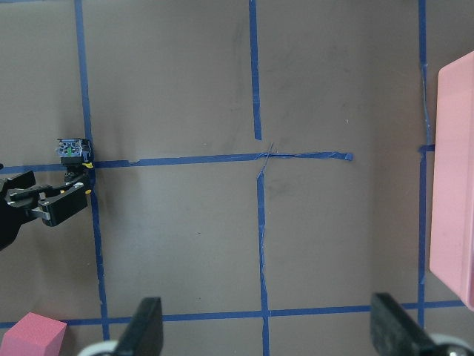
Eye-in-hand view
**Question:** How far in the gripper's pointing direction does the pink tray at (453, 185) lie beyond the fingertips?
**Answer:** around 29.4 centimeters

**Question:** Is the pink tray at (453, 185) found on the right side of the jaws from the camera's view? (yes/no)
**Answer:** yes

